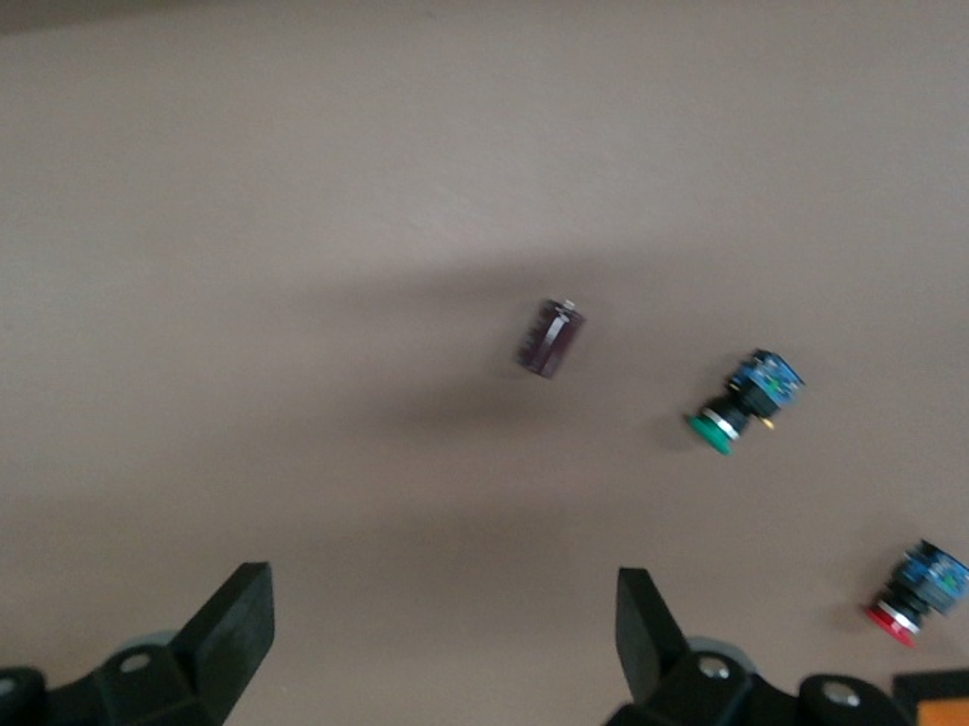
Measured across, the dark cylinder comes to 1.3 in.
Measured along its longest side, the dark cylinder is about 2.2 in.
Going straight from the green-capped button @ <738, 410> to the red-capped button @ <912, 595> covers 8.7 in.
